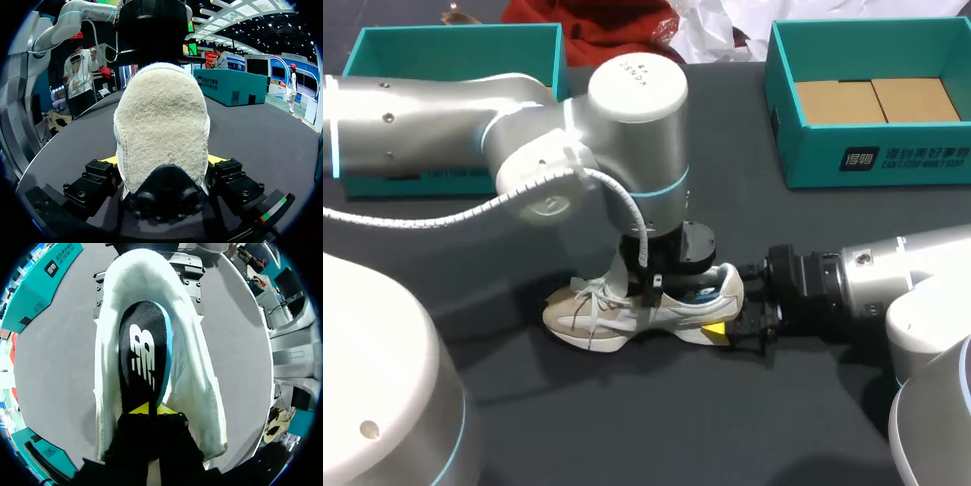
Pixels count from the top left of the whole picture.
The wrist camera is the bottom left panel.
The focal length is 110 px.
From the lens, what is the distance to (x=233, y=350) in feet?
0.54

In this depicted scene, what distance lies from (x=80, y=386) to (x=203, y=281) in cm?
32.8

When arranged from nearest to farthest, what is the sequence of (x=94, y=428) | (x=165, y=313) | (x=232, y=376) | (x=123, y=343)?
(x=165, y=313) → (x=123, y=343) → (x=94, y=428) → (x=232, y=376)

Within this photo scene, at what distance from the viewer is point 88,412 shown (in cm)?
14.3

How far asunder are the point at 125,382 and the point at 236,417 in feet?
0.75

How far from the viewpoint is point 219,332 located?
0.541 feet

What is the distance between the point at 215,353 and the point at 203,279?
178mm

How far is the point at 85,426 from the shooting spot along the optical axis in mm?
140

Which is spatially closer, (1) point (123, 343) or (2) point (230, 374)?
(1) point (123, 343)

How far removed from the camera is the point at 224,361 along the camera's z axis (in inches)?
6.39

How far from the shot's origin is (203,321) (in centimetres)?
16.4

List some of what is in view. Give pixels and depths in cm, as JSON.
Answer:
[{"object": "insole", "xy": [143, 359], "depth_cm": 10.4}]

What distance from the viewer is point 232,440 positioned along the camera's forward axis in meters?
0.15

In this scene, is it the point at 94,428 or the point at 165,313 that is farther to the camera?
the point at 94,428

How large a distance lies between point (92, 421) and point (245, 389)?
1.008ft

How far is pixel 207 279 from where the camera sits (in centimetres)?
17.3

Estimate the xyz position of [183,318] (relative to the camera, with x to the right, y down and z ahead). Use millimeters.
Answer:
(20, -33, 71)

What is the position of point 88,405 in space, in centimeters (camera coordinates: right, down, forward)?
(-11.7, 7.2, 14.4)
